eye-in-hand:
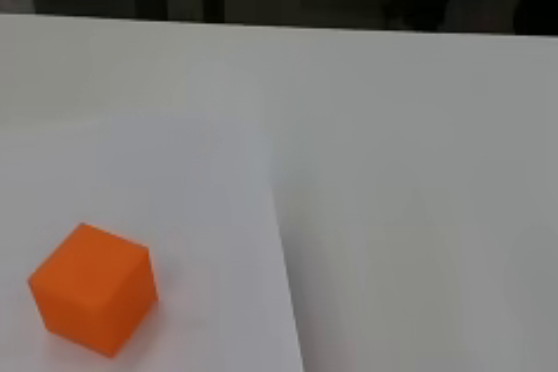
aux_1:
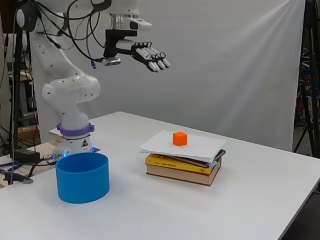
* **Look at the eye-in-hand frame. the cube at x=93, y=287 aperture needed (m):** 0.056
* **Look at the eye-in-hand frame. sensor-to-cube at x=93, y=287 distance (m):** 0.329
